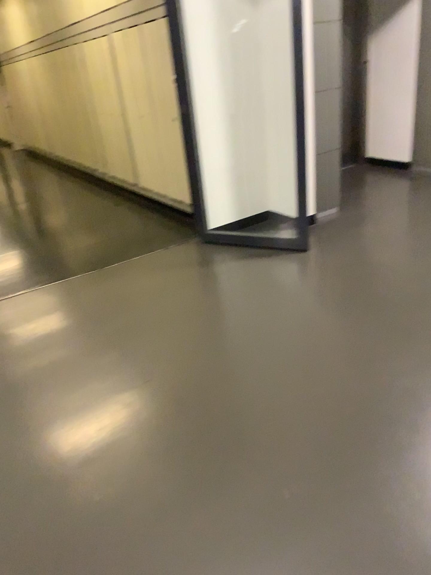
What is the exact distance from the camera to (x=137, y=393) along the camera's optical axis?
7.66ft

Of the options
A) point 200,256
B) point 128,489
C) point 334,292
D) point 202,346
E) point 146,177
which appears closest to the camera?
point 128,489

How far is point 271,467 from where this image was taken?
182cm

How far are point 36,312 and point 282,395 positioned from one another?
1900 mm

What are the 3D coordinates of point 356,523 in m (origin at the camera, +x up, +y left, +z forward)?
(-0.80, -0.47, 1.56)

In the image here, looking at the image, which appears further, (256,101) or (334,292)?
(256,101)

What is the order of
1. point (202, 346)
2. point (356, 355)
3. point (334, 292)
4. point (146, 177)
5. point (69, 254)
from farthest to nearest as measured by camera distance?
point (146, 177), point (69, 254), point (334, 292), point (202, 346), point (356, 355)

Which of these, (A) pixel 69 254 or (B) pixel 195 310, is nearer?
(B) pixel 195 310

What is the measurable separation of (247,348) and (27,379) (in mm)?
1192

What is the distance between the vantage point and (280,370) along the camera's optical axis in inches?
93.4

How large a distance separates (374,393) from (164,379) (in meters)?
1.02

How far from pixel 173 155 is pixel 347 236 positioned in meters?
1.74

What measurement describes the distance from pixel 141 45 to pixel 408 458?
13.1 feet

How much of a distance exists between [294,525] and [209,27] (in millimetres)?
3493

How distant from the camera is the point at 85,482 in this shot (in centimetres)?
185

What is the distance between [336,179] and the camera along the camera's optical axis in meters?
4.21

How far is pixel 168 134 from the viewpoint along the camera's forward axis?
14.2 ft

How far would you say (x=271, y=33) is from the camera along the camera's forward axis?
3701 mm

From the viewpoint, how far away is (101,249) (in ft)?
13.9

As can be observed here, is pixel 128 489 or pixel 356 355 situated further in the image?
pixel 356 355

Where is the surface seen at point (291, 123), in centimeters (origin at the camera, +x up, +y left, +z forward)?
(132, -65, 397)

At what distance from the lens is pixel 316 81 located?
3314 mm

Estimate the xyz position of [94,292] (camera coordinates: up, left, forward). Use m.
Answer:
(-0.08, 0.88, 3.46)
